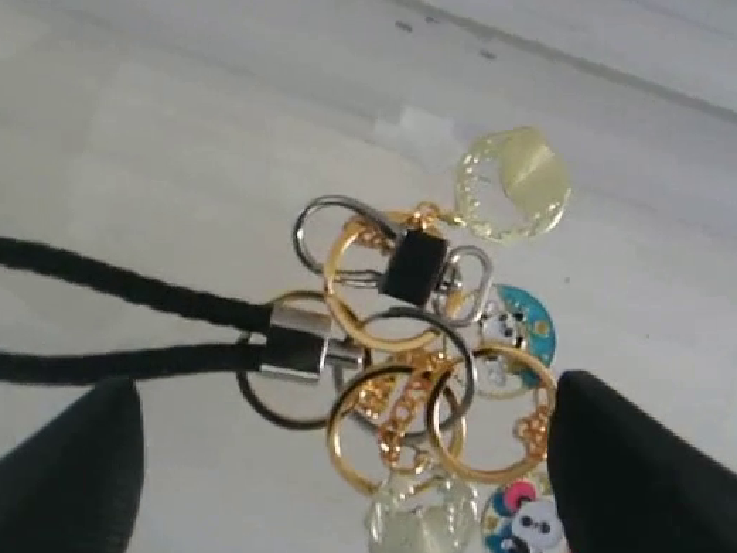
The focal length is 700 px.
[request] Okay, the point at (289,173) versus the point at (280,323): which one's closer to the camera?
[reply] point at (280,323)
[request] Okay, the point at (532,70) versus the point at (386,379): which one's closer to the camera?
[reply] point at (386,379)
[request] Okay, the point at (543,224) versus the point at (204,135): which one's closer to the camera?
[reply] point at (543,224)
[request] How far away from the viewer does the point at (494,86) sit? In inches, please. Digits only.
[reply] 9.3
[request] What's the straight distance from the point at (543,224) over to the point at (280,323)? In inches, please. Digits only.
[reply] 2.4
